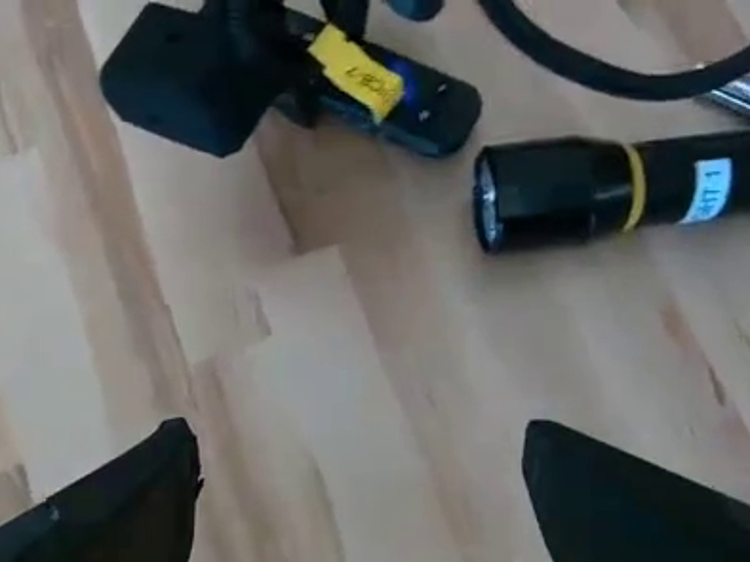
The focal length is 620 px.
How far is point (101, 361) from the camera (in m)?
0.304
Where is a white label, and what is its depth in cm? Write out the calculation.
Location: (710, 193)
Edges: (701, 222), (718, 158)
Apparent size = √((718 - 701)² + (222 - 158)²) = 66 px
Real size ≈ 2.7 cm
Distance from the camera = focal length · real size / apparent size = 620 · 2.7 / 66 = 25.4 cm
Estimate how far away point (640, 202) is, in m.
0.253
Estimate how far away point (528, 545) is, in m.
0.260
